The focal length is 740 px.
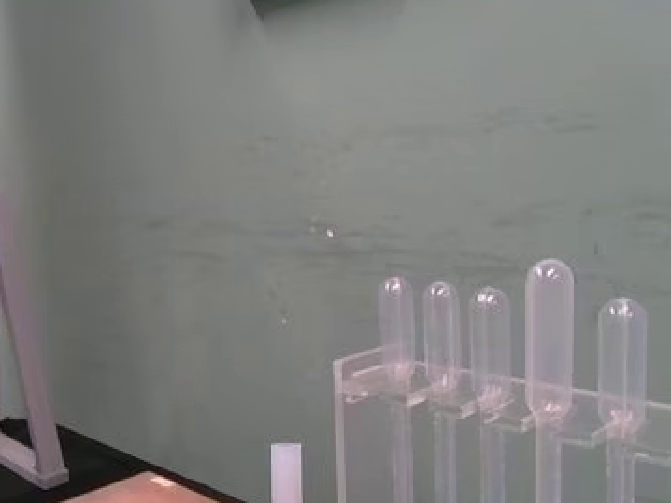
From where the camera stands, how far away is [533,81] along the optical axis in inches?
26.97

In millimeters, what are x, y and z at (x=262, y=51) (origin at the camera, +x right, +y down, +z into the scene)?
(-89, -239, 893)

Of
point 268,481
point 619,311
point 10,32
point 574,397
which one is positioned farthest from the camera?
point 10,32

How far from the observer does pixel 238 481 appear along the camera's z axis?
1033 mm

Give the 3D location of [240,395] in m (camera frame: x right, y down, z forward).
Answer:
(-0.133, 0.200, 1.005)

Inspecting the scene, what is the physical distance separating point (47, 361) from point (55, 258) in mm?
221

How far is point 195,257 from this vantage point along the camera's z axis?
102.9 cm

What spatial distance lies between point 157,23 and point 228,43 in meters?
0.15

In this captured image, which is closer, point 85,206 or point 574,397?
point 574,397

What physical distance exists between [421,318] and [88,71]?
693mm

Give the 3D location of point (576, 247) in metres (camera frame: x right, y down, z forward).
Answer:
(0.209, -0.002, 0.678)

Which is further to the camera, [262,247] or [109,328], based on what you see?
[109,328]

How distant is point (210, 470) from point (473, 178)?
23.95 inches

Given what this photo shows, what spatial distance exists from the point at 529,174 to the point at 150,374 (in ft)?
2.30

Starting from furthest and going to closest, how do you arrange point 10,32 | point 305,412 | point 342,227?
point 10,32 > point 305,412 > point 342,227

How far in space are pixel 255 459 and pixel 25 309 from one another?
463 mm

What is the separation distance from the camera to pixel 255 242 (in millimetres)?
946

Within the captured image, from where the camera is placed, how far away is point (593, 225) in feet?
2.19

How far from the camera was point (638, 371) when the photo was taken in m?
0.23

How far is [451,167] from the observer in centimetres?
74.9

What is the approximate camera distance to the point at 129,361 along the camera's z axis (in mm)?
1178

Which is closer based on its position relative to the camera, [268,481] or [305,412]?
[305,412]

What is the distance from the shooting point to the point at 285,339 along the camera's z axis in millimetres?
931
